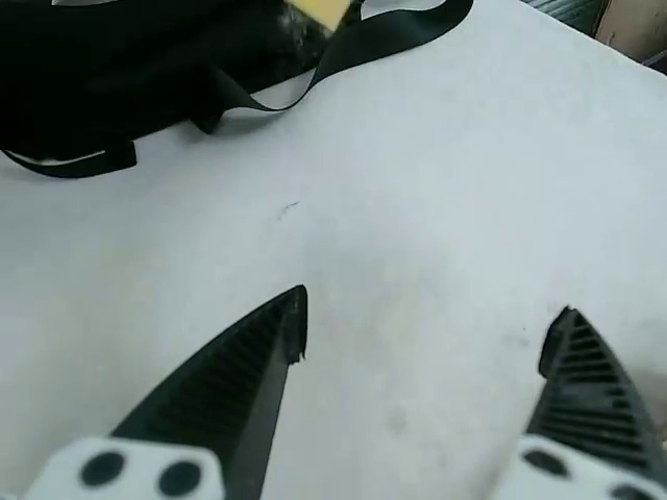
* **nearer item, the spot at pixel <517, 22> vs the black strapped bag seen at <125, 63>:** The black strapped bag seen at <125, 63>
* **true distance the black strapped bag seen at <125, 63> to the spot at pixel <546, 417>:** 36.4 cm
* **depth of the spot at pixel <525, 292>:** 30.7 cm
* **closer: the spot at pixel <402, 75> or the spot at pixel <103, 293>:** The spot at pixel <103, 293>
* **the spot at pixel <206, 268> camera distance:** 32.5 cm
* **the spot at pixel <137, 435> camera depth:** 8.0 cm
